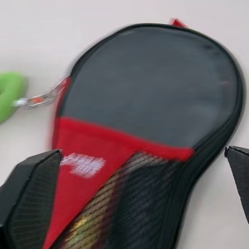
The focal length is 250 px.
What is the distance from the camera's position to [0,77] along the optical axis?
27.8 cm

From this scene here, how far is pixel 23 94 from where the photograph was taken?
27.6 cm

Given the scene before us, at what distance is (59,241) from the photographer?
0.584 ft

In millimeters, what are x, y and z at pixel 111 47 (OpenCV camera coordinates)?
(-15, -91, 299)

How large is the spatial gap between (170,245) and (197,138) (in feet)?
0.309

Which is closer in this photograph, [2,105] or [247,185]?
[247,185]

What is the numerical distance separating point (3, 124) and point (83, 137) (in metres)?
0.097

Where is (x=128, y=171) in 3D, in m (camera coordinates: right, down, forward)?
(0.003, 0.039, 0.203)

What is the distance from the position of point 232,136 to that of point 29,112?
8.03 inches

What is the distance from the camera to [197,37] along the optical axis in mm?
296

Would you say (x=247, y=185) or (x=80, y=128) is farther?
(x=80, y=128)

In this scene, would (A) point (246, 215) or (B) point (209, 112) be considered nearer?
(A) point (246, 215)

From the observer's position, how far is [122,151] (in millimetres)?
214

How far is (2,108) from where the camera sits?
0.256m

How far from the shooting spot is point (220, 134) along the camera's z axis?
0.224 meters

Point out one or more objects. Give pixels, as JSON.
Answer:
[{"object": "mesh", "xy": [109, 223]}]

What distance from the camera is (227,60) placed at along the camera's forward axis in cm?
27.2

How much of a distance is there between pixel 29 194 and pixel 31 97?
0.229 meters
